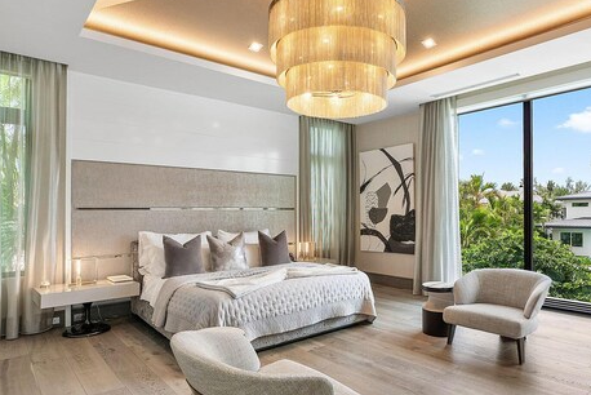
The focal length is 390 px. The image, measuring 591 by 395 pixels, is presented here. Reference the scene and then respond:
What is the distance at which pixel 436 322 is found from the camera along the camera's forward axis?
372cm

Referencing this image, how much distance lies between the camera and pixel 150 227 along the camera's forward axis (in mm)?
4977

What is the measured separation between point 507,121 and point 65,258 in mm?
5710

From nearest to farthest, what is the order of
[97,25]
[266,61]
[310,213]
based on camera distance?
[97,25]
[266,61]
[310,213]

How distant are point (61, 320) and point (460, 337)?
4.22m

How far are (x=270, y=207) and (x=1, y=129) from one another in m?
3.21

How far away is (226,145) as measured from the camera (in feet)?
18.5

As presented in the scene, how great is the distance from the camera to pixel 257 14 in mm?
3710

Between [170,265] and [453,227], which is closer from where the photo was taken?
[170,265]

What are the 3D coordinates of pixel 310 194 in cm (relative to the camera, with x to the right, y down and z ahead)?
(27, -4, 638)

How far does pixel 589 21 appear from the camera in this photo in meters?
3.24

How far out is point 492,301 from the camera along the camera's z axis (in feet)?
11.8

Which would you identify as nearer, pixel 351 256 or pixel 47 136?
pixel 47 136

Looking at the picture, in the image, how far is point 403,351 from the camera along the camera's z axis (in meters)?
3.36

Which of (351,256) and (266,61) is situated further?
(351,256)

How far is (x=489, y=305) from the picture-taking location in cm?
352

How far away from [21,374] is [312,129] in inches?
192

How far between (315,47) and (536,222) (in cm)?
390

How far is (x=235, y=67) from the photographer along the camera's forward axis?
183 inches

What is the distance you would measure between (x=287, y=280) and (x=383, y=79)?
81.1 inches

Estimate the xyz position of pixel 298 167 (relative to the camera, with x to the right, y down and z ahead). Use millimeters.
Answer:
(80, -482, 6389)

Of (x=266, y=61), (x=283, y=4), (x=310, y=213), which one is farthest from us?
(x=310, y=213)

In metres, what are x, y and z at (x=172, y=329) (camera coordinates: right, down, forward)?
(-1.11, 1.21, 3.63)
